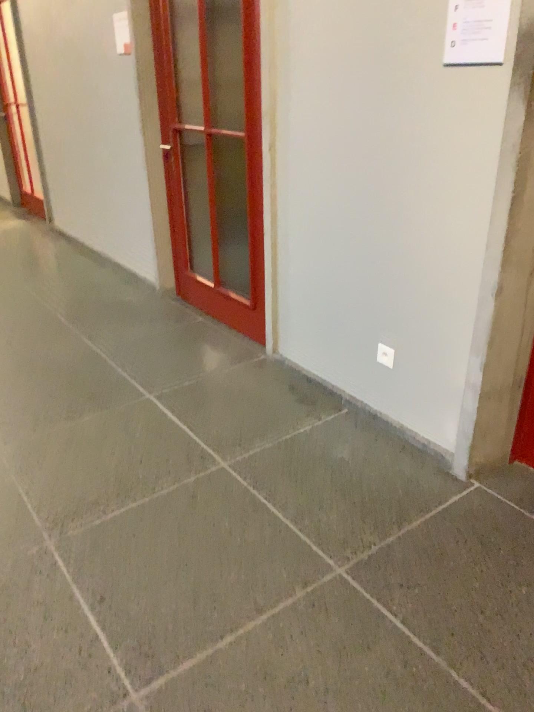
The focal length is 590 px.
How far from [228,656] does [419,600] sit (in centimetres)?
58

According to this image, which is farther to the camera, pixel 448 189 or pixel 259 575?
pixel 448 189

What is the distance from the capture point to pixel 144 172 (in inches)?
148

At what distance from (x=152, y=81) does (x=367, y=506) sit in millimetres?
2719

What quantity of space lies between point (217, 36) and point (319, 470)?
3.51 m

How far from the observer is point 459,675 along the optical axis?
1.51 metres

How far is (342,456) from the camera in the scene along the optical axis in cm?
238

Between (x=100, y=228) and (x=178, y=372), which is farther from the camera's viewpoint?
(x=100, y=228)

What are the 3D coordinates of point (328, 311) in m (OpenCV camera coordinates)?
(0.28, -0.17, 2.65)

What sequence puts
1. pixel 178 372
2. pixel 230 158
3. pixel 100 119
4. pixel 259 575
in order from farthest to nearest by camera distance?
1. pixel 100 119
2. pixel 230 158
3. pixel 178 372
4. pixel 259 575

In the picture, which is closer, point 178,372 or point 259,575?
point 259,575

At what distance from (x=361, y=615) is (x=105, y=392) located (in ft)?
5.53

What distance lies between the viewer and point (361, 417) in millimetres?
2613

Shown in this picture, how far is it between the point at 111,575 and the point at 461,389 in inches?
52.5

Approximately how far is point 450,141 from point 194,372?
1688 millimetres

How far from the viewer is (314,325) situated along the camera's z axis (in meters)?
2.77

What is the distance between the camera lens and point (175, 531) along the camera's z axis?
2008 millimetres

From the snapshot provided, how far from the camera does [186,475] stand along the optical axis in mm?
2287

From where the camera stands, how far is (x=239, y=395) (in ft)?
9.29

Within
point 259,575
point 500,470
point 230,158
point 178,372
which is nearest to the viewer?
point 259,575

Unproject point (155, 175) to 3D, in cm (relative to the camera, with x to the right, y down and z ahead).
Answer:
(-69, -108, 367)

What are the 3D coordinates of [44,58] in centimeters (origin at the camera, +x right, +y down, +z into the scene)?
(-179, -235, 477)

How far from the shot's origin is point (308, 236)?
262 centimetres
